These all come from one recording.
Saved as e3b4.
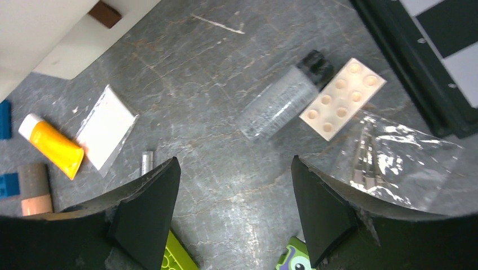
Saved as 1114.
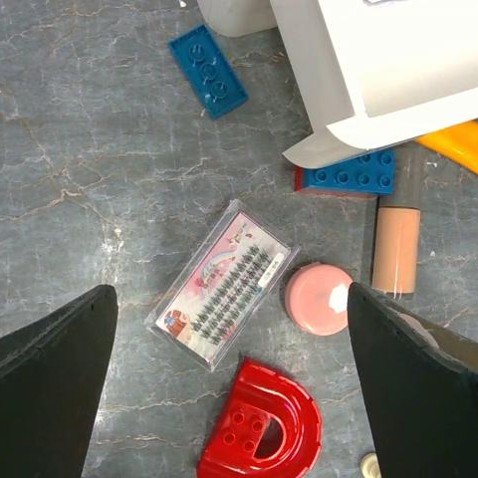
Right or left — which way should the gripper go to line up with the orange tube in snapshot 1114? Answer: right
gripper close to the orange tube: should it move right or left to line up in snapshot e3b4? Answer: left
